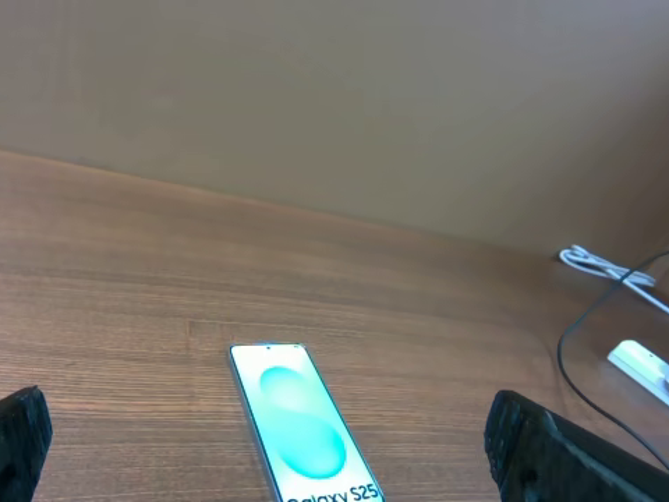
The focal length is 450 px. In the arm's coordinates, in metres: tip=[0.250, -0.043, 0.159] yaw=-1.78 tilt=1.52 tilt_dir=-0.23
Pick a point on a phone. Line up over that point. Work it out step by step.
Phone: pixel (319, 472)
Where the gripper would land: below the picture
Error right in the picture ≈ 0.082 m
Error up in the picture ≈ 0.115 m
Picture right, in the arm's axes = (cos(yaw), sin(yaw)) = (cos(-1.78), sin(-1.78)) = (-0.208, -0.978)
Picture up, in the arm's axes = (-sin(yaw), cos(yaw)) = (0.978, -0.208)
Move = error right × picture right + error up × picture up = 0.082 × (-0.208, -0.978) + 0.115 × (0.978, -0.208) = (0.095, -0.104) m
Target = tip + move = (0.250, -0.043) + (0.095, -0.104) = (0.345, -0.147) m
Distance to move = √(0.095² + (-0.104)²) = 0.141 m
Lined up to begin with (within 0.02 m)? 0.141 ≥ 0.02, so no
